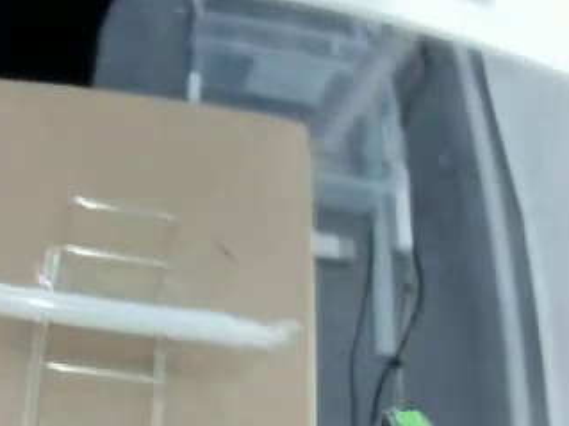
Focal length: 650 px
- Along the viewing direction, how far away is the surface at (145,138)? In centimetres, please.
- roughly 54.0 centimetres
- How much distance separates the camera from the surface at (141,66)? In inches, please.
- roughly 65.8 inches
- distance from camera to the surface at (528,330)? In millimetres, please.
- roughly 1676 millimetres
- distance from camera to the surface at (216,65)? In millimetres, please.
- roughly 1622 millimetres
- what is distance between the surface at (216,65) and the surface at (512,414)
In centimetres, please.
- roughly 118.2 centimetres
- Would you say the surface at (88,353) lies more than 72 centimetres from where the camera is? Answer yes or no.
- no
